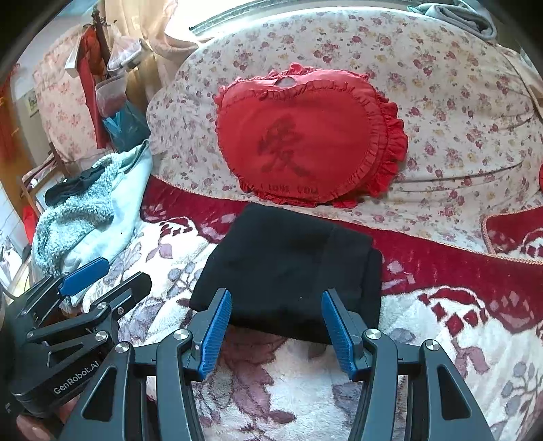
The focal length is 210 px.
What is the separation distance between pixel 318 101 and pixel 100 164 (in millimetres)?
628

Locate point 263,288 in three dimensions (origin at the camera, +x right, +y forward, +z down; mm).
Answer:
(-10, 213, 50)

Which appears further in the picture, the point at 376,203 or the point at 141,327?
the point at 376,203

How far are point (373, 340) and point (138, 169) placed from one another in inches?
26.94

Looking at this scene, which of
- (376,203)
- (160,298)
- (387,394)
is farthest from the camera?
(376,203)

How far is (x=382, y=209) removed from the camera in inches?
16.49

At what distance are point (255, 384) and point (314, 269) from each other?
144mm

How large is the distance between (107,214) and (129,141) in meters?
0.702

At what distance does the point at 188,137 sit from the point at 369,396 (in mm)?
765

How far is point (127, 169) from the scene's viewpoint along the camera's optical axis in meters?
0.536

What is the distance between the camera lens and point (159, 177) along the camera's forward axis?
554 mm

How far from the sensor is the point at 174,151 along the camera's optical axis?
650mm

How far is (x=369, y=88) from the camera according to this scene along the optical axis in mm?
273

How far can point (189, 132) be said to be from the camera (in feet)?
1.995

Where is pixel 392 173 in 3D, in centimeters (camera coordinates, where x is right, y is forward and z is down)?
(24.8, 36.6, -13.7)

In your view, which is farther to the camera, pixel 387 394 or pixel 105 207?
pixel 105 207

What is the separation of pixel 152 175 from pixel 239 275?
1.792 feet

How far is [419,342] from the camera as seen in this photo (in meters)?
0.169

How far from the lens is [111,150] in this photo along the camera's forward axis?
802 mm

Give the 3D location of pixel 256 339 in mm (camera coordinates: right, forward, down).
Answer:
(-19, 223, 115)

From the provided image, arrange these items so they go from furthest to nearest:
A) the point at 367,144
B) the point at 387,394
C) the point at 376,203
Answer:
the point at 376,203 → the point at 367,144 → the point at 387,394

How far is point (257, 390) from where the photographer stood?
0.182m
